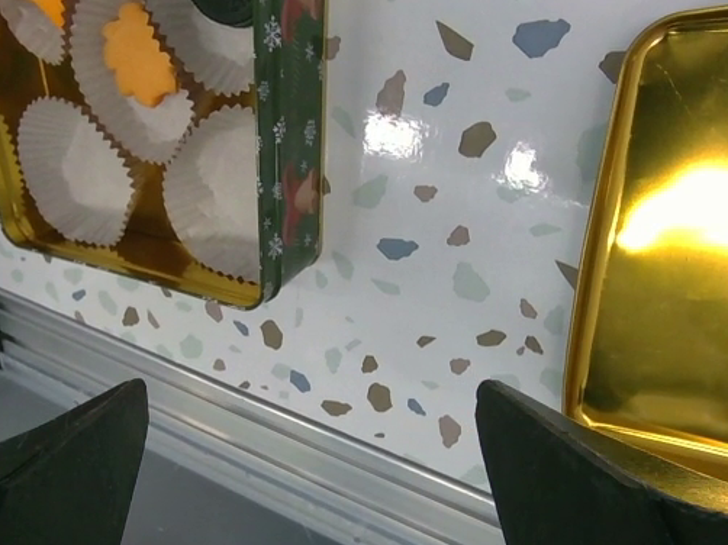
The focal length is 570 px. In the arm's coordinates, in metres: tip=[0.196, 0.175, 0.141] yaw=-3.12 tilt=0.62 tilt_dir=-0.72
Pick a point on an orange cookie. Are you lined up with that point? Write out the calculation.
Orange cookie: pixel (141, 65)
Going straight down, the gripper lands at: (451, 244)
Error right in the picture: about -0.145 m
Error up in the picture: about 0.070 m
Picture right, in the arm's axes = (cos(yaw), sin(yaw)) = (cos(-3.12), sin(-3.12)) = (-1.000, -0.022)
Picture up, in the arm's axes = (-sin(yaw), cos(yaw)) = (0.022, -1.000)
Move = error right * picture right + error up * picture up = -0.145 * (-1.000, -0.022) + 0.070 * (0.022, -1.000) = (0.147, -0.067) m
New position = tip + move = (0.196, 0.175) + (0.147, -0.067) = (0.343, 0.108) m
Length of the move = sqrt(0.147^2 + (-0.067)^2) = 0.162 m
Lined up (within 0.02 m)? 0.162 >= 0.02, so no
